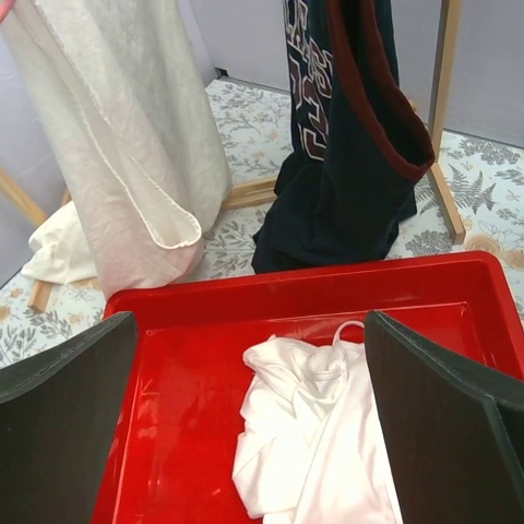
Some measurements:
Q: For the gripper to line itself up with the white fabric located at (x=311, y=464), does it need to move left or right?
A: Right
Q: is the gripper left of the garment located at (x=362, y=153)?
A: Yes
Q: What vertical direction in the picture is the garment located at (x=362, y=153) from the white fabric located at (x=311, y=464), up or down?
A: Up
